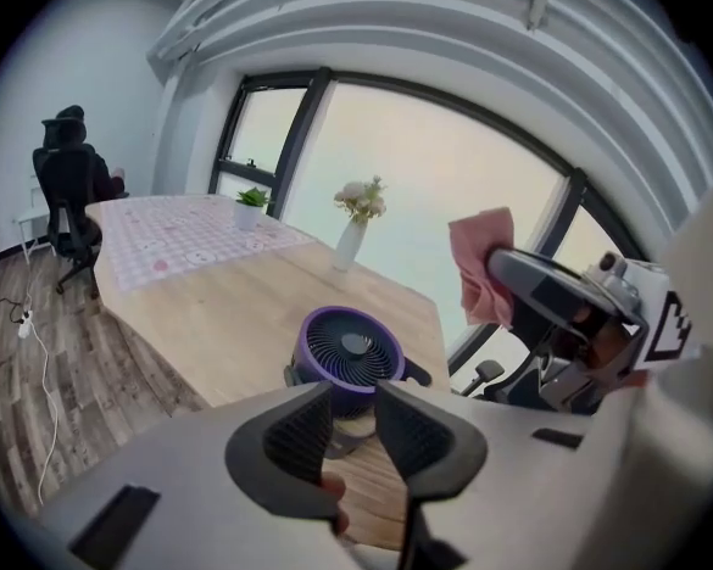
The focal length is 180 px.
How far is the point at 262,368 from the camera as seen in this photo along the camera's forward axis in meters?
0.240

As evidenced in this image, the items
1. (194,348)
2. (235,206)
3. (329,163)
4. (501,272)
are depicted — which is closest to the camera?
(501,272)

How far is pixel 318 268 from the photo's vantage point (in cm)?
59.8

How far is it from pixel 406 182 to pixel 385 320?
0.891m

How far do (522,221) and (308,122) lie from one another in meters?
1.484

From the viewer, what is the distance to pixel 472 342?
40.06 inches

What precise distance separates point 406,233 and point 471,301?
1.001m

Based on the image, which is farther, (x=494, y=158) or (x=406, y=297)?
(x=494, y=158)

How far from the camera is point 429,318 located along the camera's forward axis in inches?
24.17

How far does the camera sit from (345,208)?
2.004 ft

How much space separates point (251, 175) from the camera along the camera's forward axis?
130.9 cm

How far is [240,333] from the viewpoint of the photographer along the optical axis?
0.895 feet

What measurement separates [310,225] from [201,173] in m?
1.300

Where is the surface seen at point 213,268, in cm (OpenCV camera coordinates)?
(-33.9, -4.1, 37.5)

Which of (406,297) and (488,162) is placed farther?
(488,162)

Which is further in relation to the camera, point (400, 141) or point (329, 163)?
point (329, 163)

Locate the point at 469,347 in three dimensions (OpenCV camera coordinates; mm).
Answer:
(726, 399, 1034)

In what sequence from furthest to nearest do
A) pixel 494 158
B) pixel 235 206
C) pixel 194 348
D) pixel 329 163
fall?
pixel 329 163, pixel 494 158, pixel 235 206, pixel 194 348

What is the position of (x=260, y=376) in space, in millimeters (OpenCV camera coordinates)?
(-137, 130, 227)

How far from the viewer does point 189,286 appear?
0.974 feet

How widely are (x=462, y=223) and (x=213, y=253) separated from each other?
0.553m

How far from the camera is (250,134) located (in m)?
1.247

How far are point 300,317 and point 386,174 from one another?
102.5 centimetres
